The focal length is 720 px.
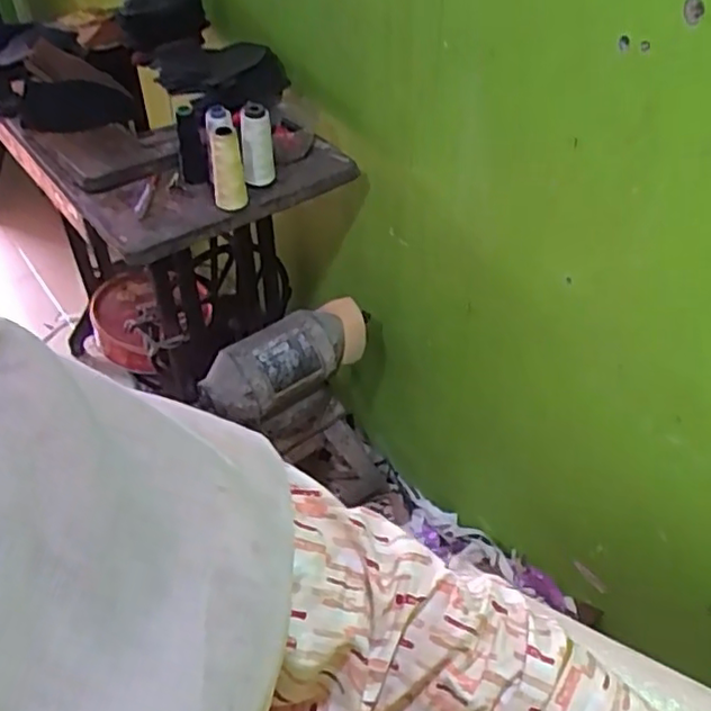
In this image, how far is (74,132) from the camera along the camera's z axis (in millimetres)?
1172

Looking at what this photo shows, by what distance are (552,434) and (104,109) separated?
91.9 centimetres

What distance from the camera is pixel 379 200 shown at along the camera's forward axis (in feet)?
3.972

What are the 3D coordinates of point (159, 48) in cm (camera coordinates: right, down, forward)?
(-36.0, -56.2, 131.3)

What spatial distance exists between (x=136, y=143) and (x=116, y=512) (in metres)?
1.001

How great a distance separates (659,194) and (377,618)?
65.7 cm

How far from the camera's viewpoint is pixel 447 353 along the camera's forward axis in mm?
1286

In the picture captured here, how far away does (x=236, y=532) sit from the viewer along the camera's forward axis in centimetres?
28.4

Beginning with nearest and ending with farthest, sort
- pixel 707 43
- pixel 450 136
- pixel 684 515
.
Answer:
pixel 707 43 < pixel 684 515 < pixel 450 136

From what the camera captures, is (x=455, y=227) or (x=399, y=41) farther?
(x=455, y=227)

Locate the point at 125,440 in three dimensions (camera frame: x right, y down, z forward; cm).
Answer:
(-8.3, 3.1, 25.9)

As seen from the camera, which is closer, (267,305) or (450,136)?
(450,136)

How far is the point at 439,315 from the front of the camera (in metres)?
1.250

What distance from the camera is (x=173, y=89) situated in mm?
1280

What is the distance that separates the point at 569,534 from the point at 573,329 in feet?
1.198

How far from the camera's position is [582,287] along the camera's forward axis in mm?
958

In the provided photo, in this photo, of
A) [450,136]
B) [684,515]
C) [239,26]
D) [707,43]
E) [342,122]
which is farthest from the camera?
[239,26]

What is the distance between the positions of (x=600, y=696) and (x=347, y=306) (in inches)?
38.10

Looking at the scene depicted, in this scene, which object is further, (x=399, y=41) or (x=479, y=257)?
(x=479, y=257)

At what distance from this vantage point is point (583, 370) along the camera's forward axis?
3.362ft

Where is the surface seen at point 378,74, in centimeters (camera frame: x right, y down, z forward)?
(3.5, -42.1, 107.6)

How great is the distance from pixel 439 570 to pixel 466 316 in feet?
2.907

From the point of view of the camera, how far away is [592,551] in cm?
112.7
